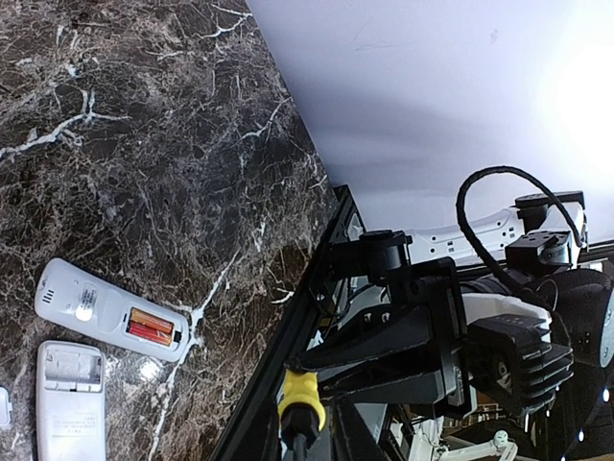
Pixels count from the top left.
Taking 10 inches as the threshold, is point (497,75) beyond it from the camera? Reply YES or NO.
YES
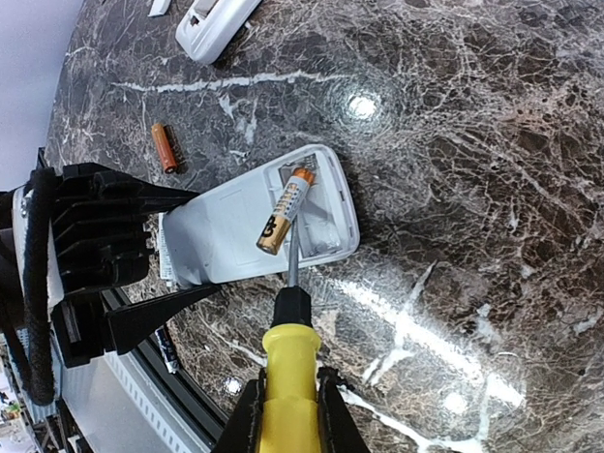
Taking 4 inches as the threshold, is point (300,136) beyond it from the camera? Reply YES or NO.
YES
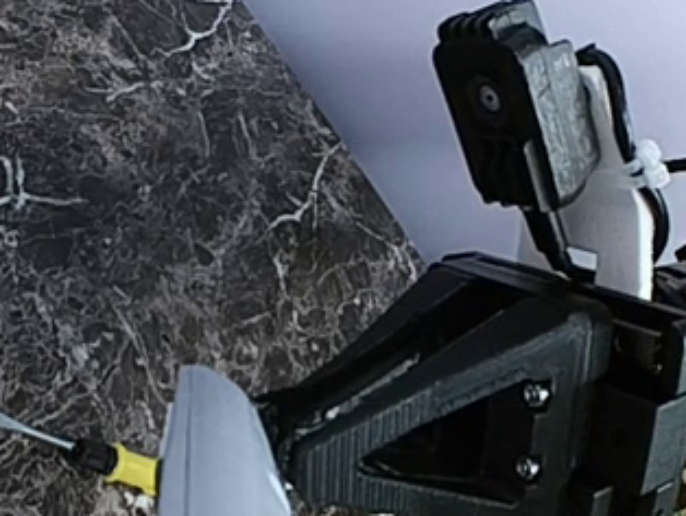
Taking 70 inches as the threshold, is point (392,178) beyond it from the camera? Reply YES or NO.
NO
